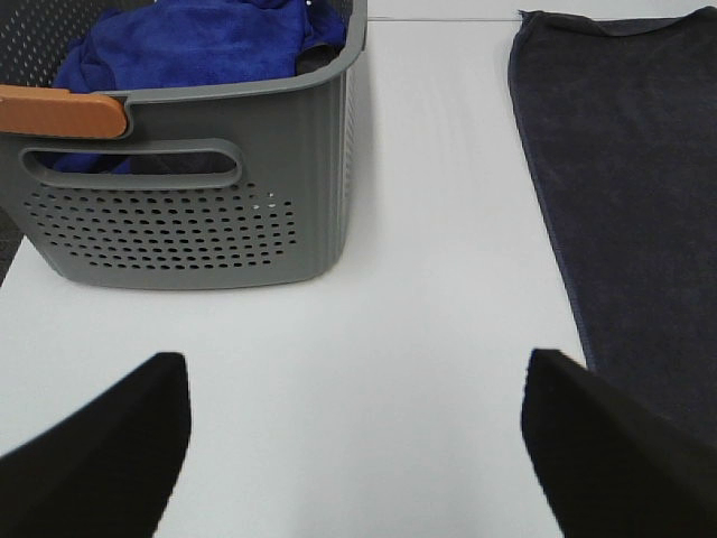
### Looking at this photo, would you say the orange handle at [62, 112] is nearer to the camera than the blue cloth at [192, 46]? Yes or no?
yes

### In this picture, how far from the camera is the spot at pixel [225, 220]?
36.6 cm

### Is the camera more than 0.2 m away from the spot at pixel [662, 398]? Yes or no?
yes

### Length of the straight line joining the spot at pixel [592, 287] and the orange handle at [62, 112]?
38.2 cm

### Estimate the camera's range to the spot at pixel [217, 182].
33.0 cm

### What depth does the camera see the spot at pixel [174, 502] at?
33.7 cm

